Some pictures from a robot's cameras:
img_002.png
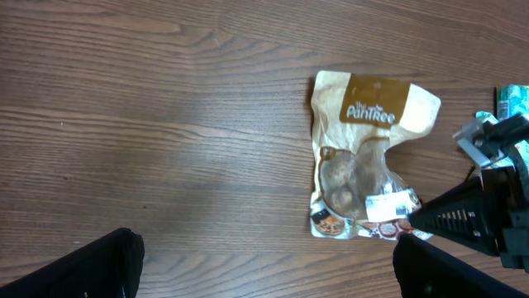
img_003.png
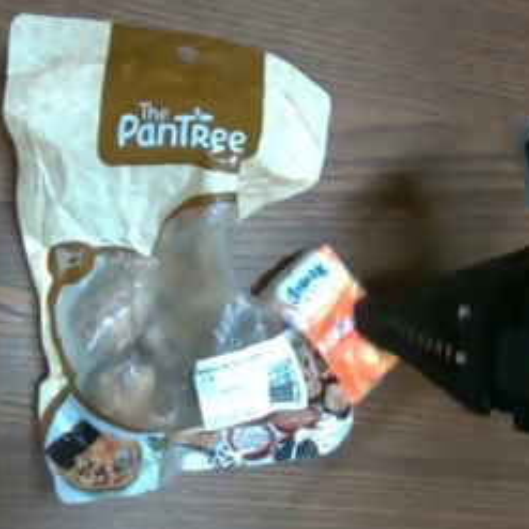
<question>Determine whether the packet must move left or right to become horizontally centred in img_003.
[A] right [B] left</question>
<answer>[A]</answer>
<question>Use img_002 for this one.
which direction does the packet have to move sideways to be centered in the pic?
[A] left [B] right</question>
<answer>[A]</answer>
